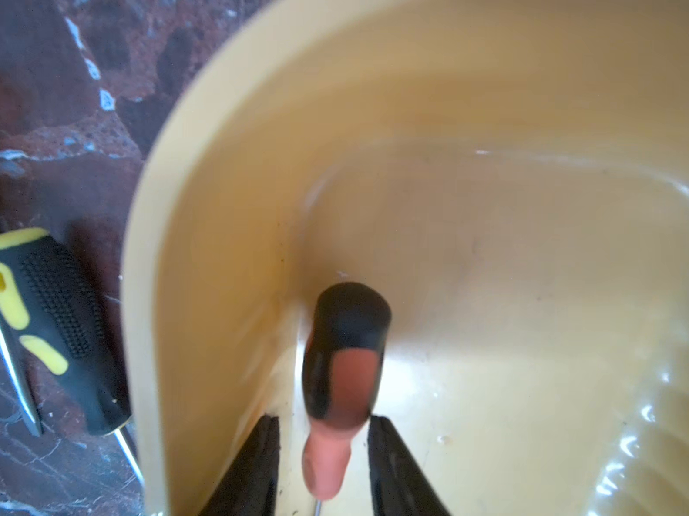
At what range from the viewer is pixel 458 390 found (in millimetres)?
118

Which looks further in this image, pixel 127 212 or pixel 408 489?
pixel 127 212

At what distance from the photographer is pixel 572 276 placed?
10.4cm

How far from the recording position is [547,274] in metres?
0.104

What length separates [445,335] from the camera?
111 mm

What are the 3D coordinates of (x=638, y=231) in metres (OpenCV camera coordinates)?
(0.091, -0.008, 0.099)

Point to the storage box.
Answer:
(185, 223)

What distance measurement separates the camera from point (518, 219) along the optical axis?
9.9 centimetres

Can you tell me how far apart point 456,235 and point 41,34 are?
0.152 meters

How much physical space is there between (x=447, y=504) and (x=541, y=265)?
4.20 inches

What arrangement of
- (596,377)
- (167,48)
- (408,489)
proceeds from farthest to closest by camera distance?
1. (596,377)
2. (167,48)
3. (408,489)

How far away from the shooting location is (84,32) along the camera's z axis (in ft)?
0.296

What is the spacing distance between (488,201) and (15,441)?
0.250m

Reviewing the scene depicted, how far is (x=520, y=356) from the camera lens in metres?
0.113

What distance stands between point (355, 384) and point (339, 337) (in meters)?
0.014

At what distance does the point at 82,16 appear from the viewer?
89 mm

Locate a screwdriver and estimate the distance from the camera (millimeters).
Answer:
(344, 358), 83 millimeters

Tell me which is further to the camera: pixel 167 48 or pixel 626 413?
pixel 626 413

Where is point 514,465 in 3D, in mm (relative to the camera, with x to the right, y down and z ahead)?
(70, 80, 127)
